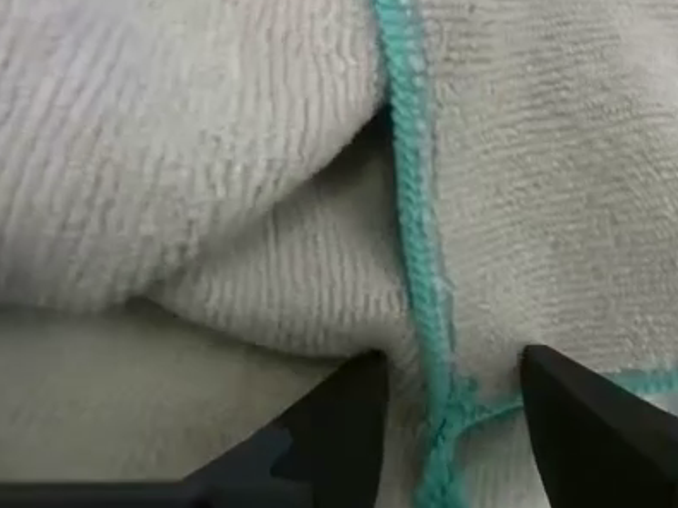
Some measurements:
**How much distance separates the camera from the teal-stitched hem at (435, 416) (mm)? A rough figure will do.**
100

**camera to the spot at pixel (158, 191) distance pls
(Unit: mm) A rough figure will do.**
85

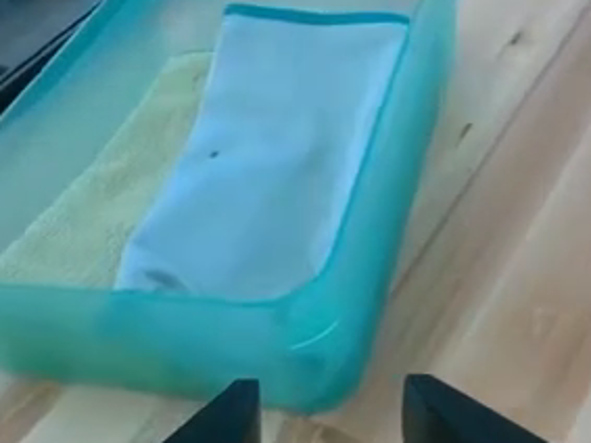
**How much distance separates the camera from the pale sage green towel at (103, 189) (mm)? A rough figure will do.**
301

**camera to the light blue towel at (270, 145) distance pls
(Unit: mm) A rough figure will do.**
283

